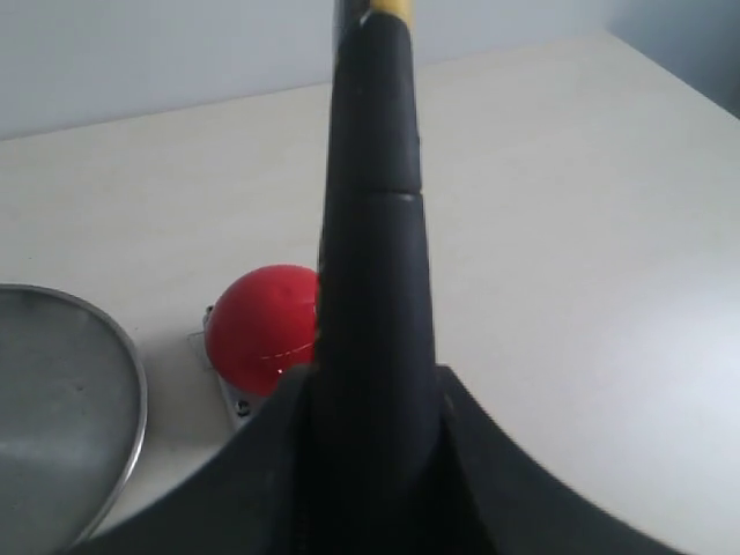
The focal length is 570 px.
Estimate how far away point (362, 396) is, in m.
0.087
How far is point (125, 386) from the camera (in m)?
0.350
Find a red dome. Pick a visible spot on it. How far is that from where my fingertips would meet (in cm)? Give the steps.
Where the fingertips would meet: at (376, 403), depth ≈ 12.0 cm
Red dome: at (260, 324), depth ≈ 32.6 cm
Forward = object depth - fingertip depth = 32.6 - 12.0 = 20.6 cm
Right of the fingertips ≈ -6.3 cm
Down from the fingertips ≈ 1.0 cm
Straight-line distance = √(forward² + right² + down²) = √(20.6² + (-6.3)² + 1.0²) = 21.6 cm
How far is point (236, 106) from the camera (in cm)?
58.2
